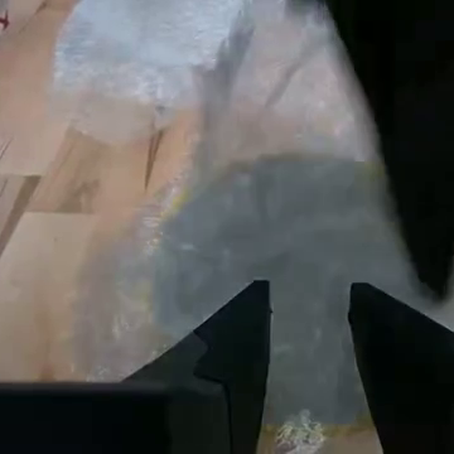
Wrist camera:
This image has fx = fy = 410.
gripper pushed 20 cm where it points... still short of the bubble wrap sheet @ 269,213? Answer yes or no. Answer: no
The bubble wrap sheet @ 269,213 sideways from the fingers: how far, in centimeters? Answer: left by 1.5 cm
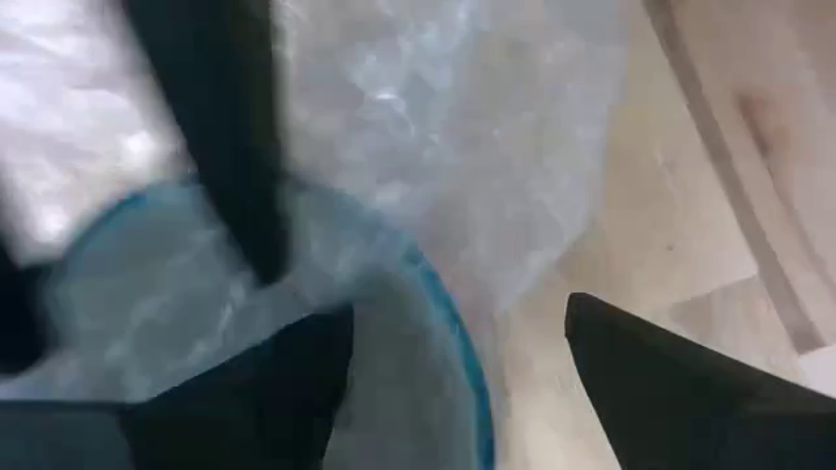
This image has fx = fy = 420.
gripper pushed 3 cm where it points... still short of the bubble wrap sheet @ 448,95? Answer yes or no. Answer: yes
